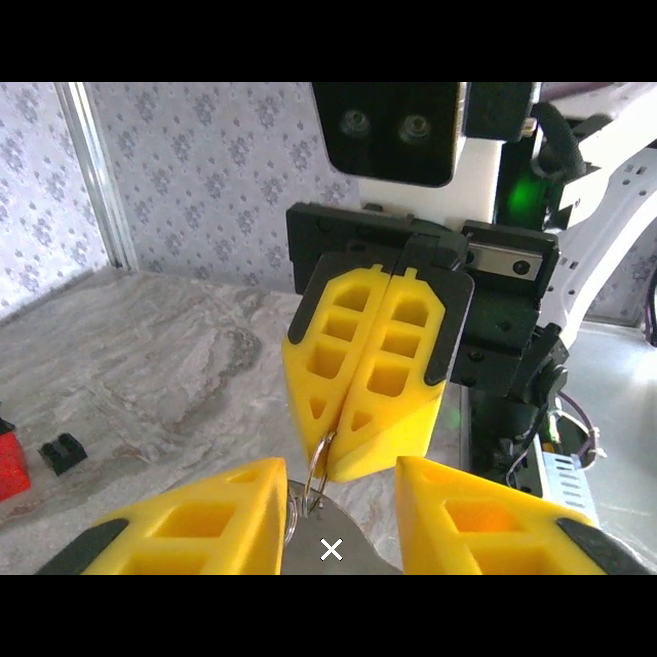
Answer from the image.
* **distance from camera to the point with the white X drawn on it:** 0.353 meters
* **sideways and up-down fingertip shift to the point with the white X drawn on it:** 0.005 meters left and 0.256 meters down
